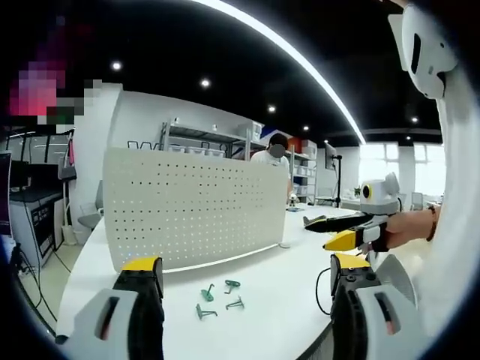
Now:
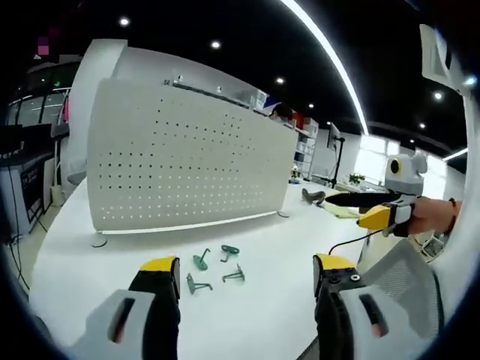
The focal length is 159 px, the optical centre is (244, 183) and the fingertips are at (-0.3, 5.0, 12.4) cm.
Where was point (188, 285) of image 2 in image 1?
[198, 313]
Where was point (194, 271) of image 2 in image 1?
[202, 302]
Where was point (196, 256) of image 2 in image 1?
[204, 290]
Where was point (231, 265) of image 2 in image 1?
[233, 296]
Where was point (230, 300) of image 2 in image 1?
[234, 326]
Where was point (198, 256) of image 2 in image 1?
[205, 290]
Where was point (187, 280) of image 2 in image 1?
[197, 309]
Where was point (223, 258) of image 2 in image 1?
[227, 290]
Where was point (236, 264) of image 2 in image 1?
[237, 295]
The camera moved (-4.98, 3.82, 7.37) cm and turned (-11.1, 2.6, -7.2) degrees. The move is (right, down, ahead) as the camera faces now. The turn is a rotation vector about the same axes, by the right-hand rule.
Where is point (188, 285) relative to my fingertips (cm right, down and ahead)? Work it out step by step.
Same point in image 1: (198, 313)
Lens distortion: too large to triangulate
Estimated depth ≈ 23.0 cm
Right of the camera ≈ -9.9 cm
Down from the camera ≈ 18.3 cm
From the fingertips = (right, down, depth) - fingertips = (-9.9, 18.3, 23.0) - (-0.3, 5.0, 12.4) = (-9.6, 13.3, 10.6) cm
Between the fingers? no
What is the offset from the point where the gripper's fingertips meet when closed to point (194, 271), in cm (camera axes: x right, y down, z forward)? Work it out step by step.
Same point in image 1: (202, 302)
Lens distortion: too large to triangulate
Estimated depth ≈ 27.6 cm
Right of the camera ≈ -10.1 cm
Down from the camera ≈ 18.0 cm
From the fingertips = (right, down, depth) - fingertips = (-10.1, 18.0, 27.6) - (-0.3, 5.0, 12.4) = (-9.8, 13.0, 15.2) cm
Between the fingers? no
